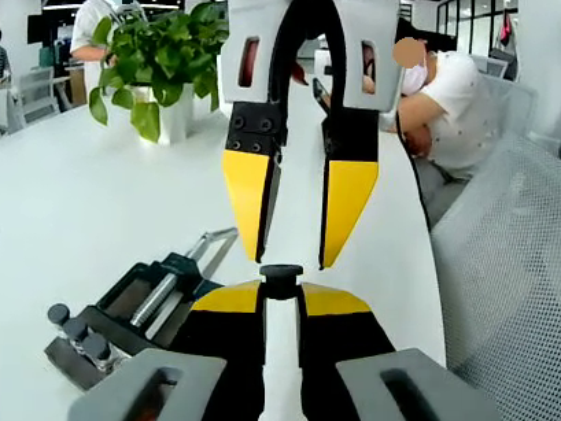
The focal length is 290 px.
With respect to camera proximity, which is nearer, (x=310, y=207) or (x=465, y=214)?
(x=465, y=214)

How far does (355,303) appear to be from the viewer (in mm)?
96

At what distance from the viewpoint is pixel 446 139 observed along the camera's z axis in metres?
0.769

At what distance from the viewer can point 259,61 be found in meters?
0.122

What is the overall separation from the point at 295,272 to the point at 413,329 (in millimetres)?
177

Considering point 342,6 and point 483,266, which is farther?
point 483,266

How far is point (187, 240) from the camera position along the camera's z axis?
33.8 cm

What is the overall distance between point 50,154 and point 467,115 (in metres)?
1.153

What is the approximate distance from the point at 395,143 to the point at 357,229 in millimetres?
363

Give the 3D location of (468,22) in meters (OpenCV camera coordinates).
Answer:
(3.070, -2.812, 3.188)

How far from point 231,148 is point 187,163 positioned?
1.377ft

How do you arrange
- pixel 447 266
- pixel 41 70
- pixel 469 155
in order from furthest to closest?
pixel 41 70 > pixel 469 155 > pixel 447 266

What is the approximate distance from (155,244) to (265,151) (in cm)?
25.7

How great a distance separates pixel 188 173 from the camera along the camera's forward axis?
1.585 feet

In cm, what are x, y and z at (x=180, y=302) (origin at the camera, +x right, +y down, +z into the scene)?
(-8.4, 8.1, 23.1)

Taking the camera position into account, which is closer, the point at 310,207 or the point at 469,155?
the point at 310,207

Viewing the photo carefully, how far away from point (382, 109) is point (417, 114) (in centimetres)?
67.4

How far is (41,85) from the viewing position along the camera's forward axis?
6.046ft

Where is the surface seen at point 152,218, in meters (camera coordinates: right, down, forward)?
(-0.172, 0.016, 0.369)

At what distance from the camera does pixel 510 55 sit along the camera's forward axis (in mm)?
1589

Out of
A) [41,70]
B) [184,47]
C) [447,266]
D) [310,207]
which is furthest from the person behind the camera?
[41,70]

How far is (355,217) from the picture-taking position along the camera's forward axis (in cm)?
12.1

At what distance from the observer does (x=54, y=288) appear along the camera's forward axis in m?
0.241
